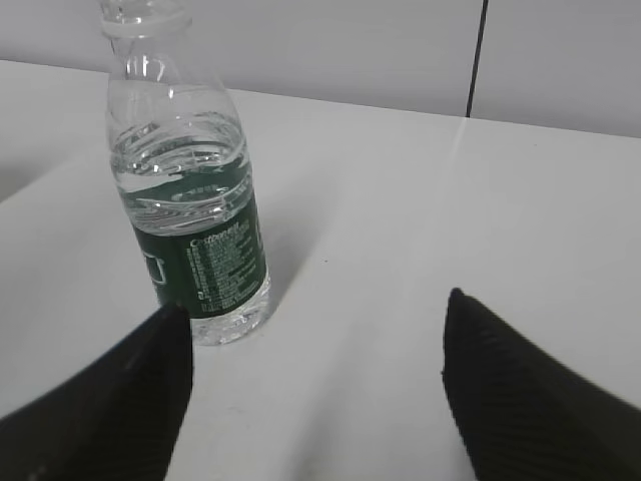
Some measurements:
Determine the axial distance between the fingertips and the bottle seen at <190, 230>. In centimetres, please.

Around 8.9 cm to go.

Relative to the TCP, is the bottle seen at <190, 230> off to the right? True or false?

false

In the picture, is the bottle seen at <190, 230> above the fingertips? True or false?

True.

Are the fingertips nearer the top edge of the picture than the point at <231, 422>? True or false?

True.

